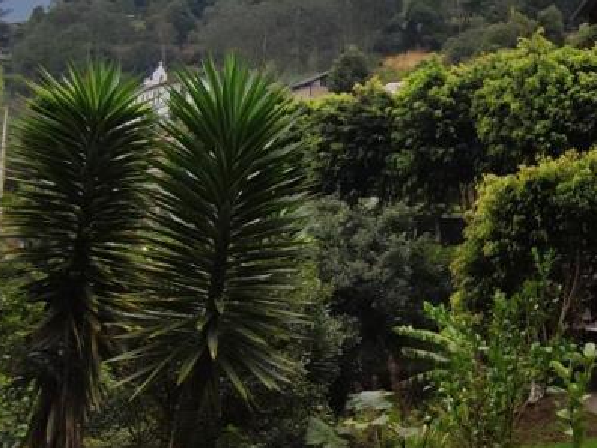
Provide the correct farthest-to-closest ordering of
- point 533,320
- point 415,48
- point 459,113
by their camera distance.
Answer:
point 415,48
point 459,113
point 533,320

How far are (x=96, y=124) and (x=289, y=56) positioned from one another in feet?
173

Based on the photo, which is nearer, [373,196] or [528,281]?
[528,281]

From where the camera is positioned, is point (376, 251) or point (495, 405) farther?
point (376, 251)

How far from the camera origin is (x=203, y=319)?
7609 millimetres

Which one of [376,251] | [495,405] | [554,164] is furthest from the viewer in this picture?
[376,251]

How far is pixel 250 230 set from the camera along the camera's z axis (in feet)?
25.7

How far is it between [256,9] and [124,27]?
32.0ft

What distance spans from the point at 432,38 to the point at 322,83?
30.0 ft

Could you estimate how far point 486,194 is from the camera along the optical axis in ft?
38.2

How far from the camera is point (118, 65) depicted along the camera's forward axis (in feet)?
28.9

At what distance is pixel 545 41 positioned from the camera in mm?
16404

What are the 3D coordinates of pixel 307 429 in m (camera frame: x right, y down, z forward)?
(0.12, 1.75, 8.15)

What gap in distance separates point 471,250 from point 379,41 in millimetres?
45057

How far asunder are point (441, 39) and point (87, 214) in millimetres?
44502

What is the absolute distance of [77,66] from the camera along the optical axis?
831 centimetres

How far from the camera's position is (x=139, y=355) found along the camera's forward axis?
7.84m

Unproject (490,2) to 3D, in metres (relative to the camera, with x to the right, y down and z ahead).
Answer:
(10.87, -12.81, 50.91)

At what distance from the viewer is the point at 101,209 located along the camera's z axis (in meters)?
8.13

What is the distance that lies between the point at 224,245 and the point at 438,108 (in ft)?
35.6

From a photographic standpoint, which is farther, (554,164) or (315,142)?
(554,164)

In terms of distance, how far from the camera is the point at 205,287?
7746 millimetres

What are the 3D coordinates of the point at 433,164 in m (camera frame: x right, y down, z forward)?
(2.68, -1.18, 18.07)
